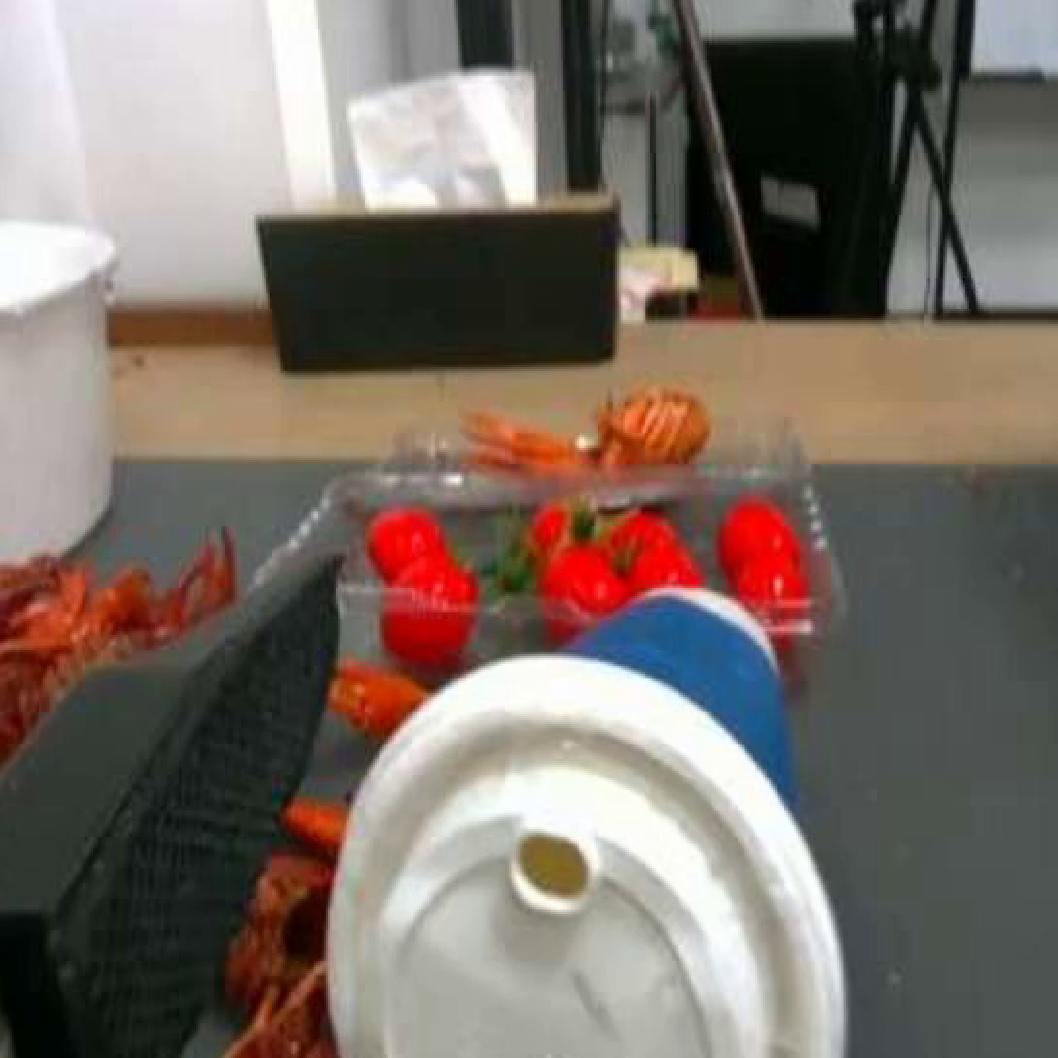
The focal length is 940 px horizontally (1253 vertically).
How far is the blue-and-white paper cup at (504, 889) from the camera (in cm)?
15.5
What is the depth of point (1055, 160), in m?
2.571
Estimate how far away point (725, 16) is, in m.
2.592
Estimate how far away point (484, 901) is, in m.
0.148
